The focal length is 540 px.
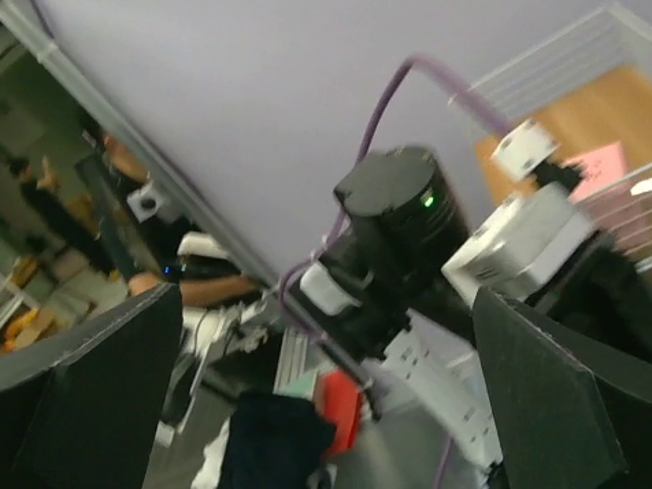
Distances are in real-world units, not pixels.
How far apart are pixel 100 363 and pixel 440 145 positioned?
714 millimetres

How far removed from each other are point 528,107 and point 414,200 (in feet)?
1.55

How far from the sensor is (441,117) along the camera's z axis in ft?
2.42

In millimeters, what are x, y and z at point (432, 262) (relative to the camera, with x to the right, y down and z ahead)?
(59, 10, 297)

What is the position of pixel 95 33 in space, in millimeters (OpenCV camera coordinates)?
(-307, -281, 705)

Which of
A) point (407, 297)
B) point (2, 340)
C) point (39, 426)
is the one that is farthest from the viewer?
point (2, 340)

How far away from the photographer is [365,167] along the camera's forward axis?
321mm

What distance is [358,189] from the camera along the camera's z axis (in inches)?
12.11

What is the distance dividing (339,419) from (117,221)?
1.844 ft

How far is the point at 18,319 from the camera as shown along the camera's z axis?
13.024 feet

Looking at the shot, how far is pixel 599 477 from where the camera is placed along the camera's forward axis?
0.252ft

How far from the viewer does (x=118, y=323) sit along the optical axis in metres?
0.11

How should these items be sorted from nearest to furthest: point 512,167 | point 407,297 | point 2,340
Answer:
1. point 512,167
2. point 407,297
3. point 2,340

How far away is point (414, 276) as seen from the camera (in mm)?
307

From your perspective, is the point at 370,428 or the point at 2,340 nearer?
the point at 370,428

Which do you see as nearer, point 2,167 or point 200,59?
point 200,59

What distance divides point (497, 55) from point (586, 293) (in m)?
0.53

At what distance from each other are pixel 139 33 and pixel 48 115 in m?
4.03

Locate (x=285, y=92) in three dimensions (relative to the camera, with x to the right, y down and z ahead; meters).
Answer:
(-0.056, -0.211, 0.736)

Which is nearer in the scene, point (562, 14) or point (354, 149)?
point (562, 14)

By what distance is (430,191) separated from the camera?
0.913 feet

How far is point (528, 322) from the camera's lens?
0.353ft

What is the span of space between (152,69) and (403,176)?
556mm
